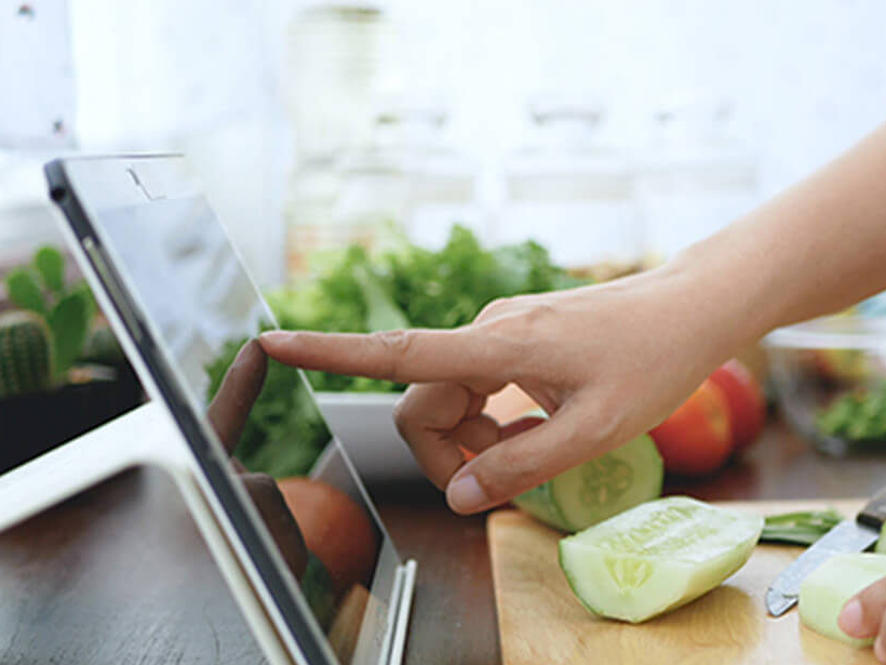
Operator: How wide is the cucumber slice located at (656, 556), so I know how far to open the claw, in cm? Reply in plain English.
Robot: Around 4.6 centimeters across.
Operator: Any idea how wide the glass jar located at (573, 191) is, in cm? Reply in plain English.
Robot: Looks like 13.4 centimeters.
